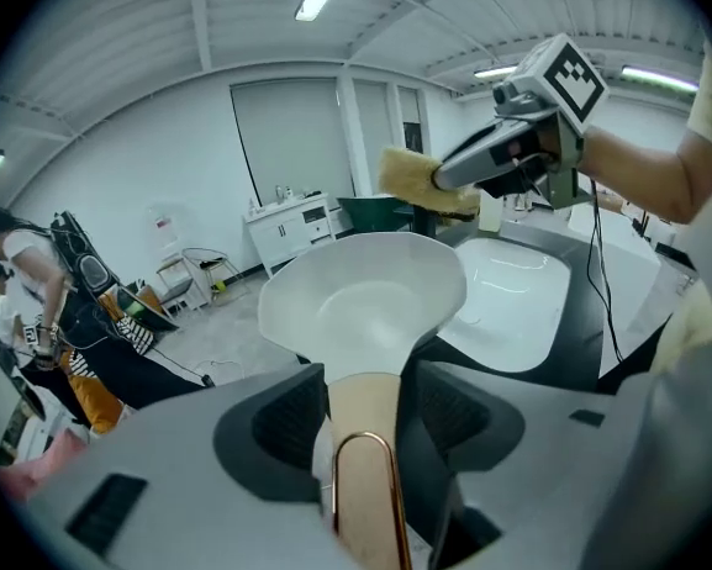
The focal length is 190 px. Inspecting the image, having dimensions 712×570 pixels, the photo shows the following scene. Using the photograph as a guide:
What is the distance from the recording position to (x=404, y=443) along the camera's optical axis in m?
0.17

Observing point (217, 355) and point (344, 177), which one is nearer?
point (217, 355)

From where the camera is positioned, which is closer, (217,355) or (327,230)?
(217,355)

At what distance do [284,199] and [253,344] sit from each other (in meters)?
1.89

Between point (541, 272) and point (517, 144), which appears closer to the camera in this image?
point (517, 144)

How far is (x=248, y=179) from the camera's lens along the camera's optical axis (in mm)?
2064

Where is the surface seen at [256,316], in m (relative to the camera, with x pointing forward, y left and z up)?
(1.715, 0.978, -0.314)

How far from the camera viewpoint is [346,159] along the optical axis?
2.69 m

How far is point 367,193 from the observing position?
2977 mm

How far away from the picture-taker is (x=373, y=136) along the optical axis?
269.1 cm

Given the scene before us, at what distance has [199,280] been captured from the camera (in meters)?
1.94

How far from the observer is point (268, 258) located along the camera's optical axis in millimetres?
2116

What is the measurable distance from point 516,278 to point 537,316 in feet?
0.42

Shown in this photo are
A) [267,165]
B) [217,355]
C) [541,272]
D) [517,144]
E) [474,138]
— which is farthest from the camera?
[267,165]

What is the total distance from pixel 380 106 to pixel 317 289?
387.8cm

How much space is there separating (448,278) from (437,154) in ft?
14.89

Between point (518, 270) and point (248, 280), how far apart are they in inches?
109.12

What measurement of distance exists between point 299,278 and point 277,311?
88 mm

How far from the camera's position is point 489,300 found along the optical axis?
329 millimetres

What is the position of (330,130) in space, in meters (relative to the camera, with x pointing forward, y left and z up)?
(2.352, 0.439, 2.394)

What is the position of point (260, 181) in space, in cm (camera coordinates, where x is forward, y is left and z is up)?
(220.7, 132.3, 139.3)

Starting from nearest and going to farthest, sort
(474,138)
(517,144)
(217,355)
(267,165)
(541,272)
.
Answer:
(517,144) < (474,138) < (541,272) < (217,355) < (267,165)

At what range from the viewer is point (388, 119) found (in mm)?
2666
